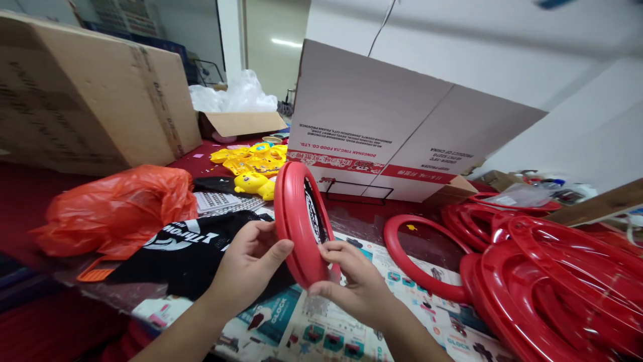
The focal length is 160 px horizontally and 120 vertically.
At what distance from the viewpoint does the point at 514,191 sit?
764 millimetres

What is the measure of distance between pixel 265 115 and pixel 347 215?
0.823 meters

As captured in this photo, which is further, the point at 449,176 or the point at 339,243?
the point at 449,176

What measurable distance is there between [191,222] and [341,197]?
0.441 meters

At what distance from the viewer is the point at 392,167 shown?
0.517 meters

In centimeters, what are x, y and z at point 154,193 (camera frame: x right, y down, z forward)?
(-36.6, 3.4, 34.8)

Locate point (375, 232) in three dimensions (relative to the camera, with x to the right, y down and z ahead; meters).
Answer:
(0.153, 0.208, 0.495)

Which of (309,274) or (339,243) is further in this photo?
(339,243)

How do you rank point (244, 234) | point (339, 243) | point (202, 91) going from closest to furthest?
point (244, 234)
point (339, 243)
point (202, 91)

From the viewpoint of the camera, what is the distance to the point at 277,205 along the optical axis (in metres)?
0.191

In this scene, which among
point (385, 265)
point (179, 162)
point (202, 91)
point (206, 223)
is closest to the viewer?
point (206, 223)

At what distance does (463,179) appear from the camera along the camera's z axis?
725 millimetres

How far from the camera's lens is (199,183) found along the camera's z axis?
47.1 centimetres

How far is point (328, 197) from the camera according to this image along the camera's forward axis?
0.599 m

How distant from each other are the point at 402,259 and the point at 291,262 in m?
0.372

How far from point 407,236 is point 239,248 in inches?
20.21

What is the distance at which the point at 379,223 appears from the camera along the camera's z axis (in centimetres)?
53.4

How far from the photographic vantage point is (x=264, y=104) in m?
0.918

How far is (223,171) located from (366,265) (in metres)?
0.614

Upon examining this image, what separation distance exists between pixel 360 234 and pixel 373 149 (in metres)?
0.325

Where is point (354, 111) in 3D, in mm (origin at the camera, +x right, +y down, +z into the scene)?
(64, -203, 355)

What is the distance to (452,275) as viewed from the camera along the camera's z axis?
1.404ft

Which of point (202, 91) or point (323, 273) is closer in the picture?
point (323, 273)
